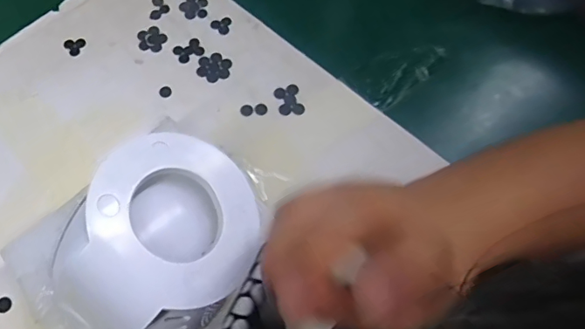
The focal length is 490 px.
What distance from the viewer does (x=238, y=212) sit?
24.6cm

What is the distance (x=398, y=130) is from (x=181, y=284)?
0.807 feet

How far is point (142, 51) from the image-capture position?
1.340 feet

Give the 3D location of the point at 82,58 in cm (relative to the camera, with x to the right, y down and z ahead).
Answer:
(-18.4, -9.3, 39.4)

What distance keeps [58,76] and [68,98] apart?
2.5 cm

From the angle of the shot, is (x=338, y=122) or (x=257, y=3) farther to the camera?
(x=257, y=3)

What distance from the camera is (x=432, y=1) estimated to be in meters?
0.538

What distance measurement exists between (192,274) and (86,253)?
1.92 inches

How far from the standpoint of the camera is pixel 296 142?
0.392m

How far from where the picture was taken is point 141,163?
0.230 metres

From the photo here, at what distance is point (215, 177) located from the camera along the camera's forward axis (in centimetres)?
24.9

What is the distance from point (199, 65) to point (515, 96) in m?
0.266

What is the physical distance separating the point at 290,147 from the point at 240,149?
3.9 cm

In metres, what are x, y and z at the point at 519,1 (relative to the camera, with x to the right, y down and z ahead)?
(0.193, -0.146, 0.468)

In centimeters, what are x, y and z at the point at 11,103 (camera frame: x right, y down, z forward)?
(-23.1, -5.0, 36.3)

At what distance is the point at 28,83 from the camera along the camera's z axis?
1.224 feet

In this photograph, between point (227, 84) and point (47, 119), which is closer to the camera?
point (47, 119)

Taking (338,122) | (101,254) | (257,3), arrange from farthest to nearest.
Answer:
(257,3) → (338,122) → (101,254)

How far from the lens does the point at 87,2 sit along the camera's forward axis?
0.410 m

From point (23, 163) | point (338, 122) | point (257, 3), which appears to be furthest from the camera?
point (257, 3)

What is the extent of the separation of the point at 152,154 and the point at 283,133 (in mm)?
171

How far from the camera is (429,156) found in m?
0.404

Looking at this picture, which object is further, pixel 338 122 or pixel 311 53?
pixel 311 53
